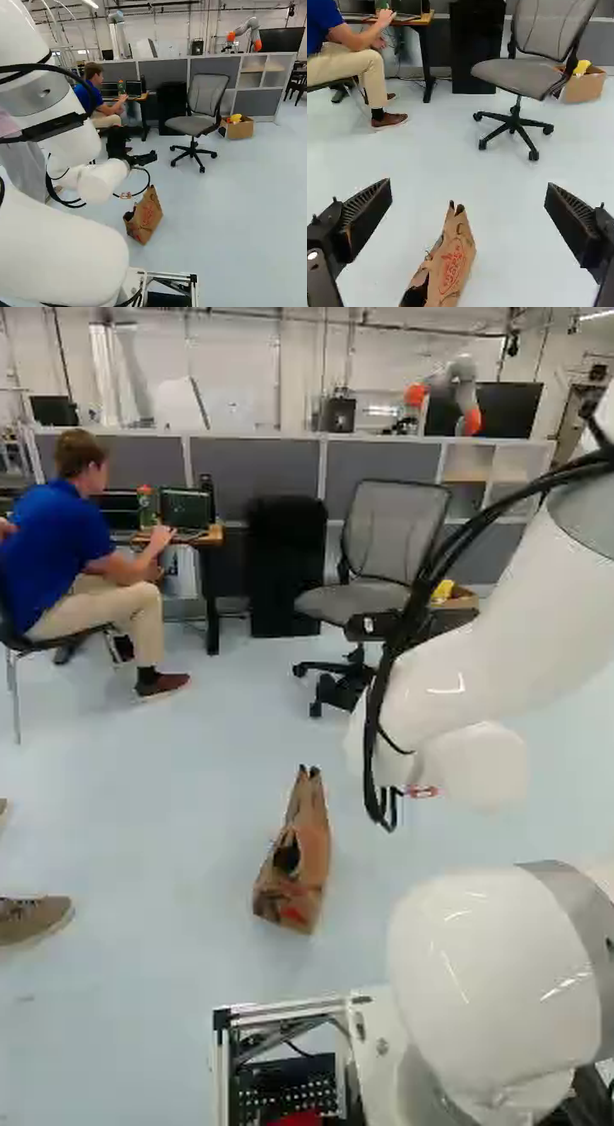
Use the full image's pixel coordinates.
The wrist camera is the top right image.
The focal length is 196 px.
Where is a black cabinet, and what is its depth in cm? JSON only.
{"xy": [478, 42], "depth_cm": 176.6}
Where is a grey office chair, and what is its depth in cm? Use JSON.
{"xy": [535, 42], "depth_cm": 127.3}
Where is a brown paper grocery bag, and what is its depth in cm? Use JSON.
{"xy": [448, 268], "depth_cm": 70.4}
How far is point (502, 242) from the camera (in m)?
0.976
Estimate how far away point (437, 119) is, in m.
1.771
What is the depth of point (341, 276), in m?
0.846
